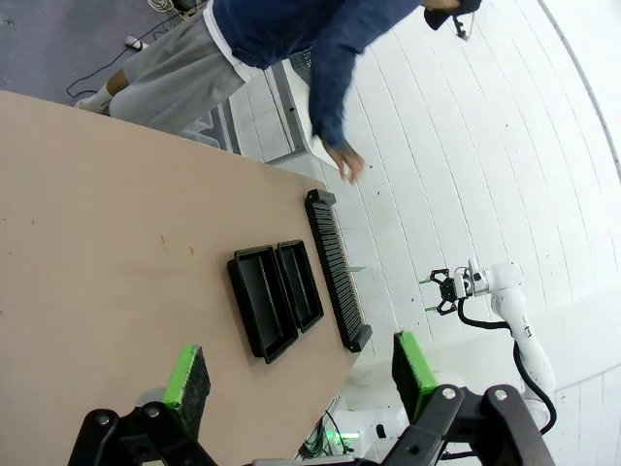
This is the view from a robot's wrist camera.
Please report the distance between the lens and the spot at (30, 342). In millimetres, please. 230 mm
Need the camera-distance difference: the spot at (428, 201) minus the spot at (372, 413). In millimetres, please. 905 mm
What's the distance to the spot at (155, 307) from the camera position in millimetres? 393 mm
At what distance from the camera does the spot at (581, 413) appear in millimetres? 1568 mm
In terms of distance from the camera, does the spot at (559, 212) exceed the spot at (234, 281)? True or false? true
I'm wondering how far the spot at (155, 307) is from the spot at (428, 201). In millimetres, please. 1820 mm
